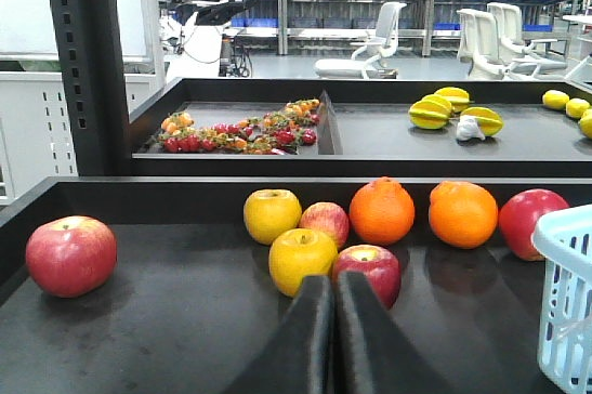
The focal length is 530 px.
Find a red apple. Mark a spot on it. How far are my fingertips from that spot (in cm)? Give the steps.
Where the fingertips would meet: at (334, 306), depth ≈ 12.0 cm
Red apple: at (70, 254), depth ≈ 59.2 cm
Forward = object depth − fingertip depth = 59.2 − 12.0 = 47.2 cm
Right of the fingertips ≈ -29.0 cm
Down from the fingertips ≈ 6.0 cm
Total distance = √(forward² + right² + down²) = √(47.2² + (-29.0)² + 6.0²) = 55.7 cm
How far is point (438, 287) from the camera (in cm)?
67.2
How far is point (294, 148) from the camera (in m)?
1.178
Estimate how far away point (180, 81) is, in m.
1.514
